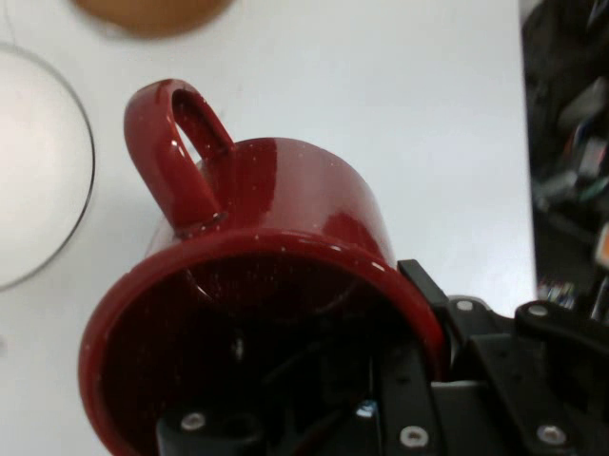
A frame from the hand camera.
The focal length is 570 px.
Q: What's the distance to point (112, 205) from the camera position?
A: 16.8 inches
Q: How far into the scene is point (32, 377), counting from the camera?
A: 16.3 inches
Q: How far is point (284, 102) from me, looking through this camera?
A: 17.2 inches
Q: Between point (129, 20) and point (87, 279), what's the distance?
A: 7.6 inches
